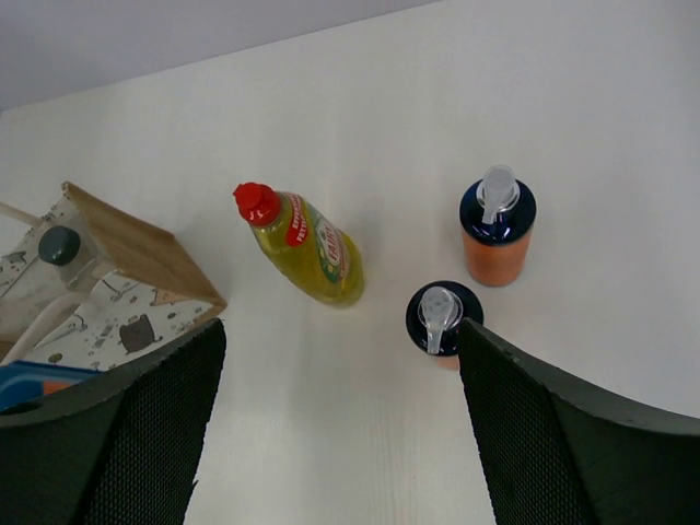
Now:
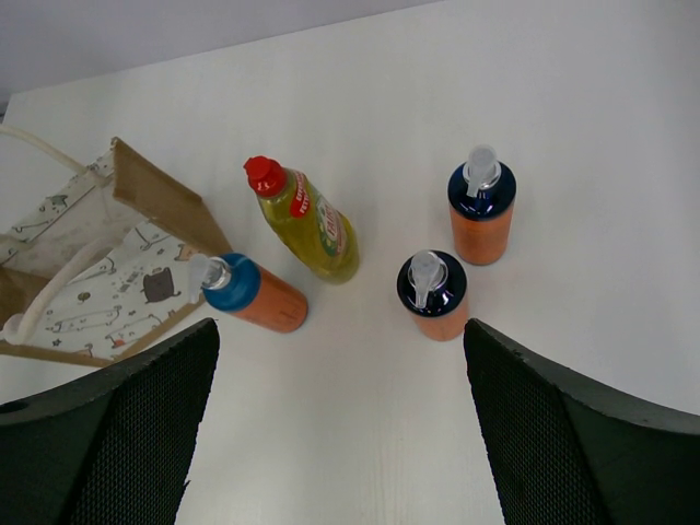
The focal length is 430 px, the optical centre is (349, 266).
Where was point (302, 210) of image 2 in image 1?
[299, 238]
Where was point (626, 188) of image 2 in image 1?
[651, 200]
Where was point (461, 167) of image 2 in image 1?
[474, 186]
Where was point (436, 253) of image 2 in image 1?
[449, 286]
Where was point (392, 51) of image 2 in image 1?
[393, 56]
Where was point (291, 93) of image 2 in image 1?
[288, 102]
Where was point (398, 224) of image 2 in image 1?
[405, 242]
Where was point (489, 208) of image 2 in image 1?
[506, 232]
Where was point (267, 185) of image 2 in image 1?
[260, 213]
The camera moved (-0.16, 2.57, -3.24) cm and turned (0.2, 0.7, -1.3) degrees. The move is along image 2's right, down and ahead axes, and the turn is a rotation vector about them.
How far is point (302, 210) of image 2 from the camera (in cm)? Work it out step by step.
Same point in image 1: (299, 238)
Lens distortion: small
With the camera's turn undone = (299, 238) rotated by (-0.2, -0.7, 1.3) degrees = (294, 238)
Shift in y = 238 - 210 = 28 px
Pixels from centre = 238 - 266 = -28 px
Depth = (focal length · move down - pixels from centre · move ahead) / shift = (430 · 2.57 - (-28) · (-3.24)) / 28 = (1105.1 - 90.72) / 28 = 1014.38 / 28 = 36.2 cm
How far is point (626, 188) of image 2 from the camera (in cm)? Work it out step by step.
Same point in image 1: (651, 200)
Lens distortion: small
With the camera's turn undone = (651, 200) rotated by (-0.2, -0.7, 1.3) degrees = (644, 209)
Shift in y = 209 - 188 = 21 px
Pixels from centre = 209 - 266 = -57 px
Depth = (focal length · move down - pixels from centre · move ahead) / shift = (430 · 2.57 - (-57) · (-3.24)) / 21 = (1105.1 - 184.68) / 21 = 920.42 / 21 = 43.8 cm
